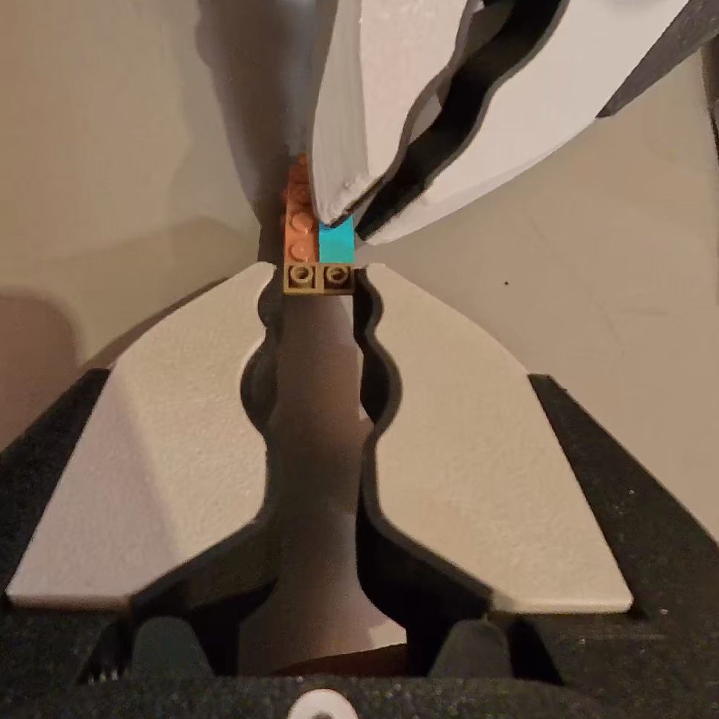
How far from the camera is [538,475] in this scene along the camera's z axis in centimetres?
8.1

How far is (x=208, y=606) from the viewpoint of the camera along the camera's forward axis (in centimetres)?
7.1

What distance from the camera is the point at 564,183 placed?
8.18 inches

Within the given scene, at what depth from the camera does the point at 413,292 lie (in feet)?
0.380

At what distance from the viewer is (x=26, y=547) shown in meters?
0.067

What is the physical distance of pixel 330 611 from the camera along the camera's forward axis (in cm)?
14.5

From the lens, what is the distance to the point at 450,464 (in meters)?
0.082

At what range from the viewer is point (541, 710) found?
5.5 cm

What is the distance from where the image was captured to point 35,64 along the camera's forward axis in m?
0.141
